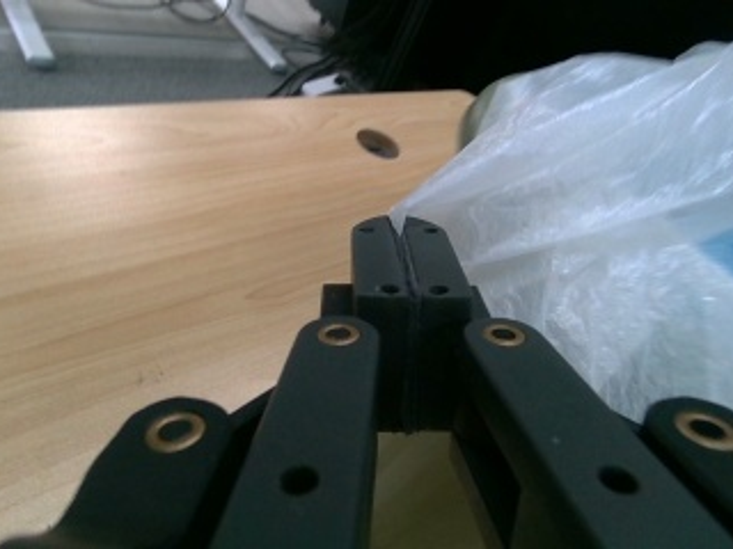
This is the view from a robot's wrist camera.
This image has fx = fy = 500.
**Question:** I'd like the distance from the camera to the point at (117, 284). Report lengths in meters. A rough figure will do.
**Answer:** 0.29

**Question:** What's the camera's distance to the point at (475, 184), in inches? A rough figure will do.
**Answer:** 5

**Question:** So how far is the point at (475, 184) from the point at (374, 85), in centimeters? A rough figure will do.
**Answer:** 175

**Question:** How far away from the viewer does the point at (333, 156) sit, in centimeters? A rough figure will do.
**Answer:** 47

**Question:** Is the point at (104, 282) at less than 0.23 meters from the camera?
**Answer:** Nope.

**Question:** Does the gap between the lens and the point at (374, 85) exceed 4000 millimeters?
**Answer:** Nope.

